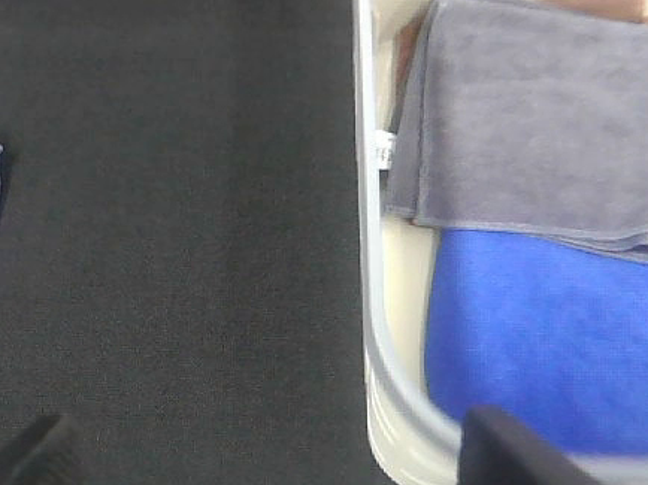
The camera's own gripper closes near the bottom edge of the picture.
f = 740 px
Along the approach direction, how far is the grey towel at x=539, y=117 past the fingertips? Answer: Looks like 37.9 centimeters.
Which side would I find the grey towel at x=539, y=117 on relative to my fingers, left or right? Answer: Right, no doubt.
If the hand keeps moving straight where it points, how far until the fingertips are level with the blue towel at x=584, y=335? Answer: The blue towel at x=584, y=335 is 27.5 centimeters ahead.
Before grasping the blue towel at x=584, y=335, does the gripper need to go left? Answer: no
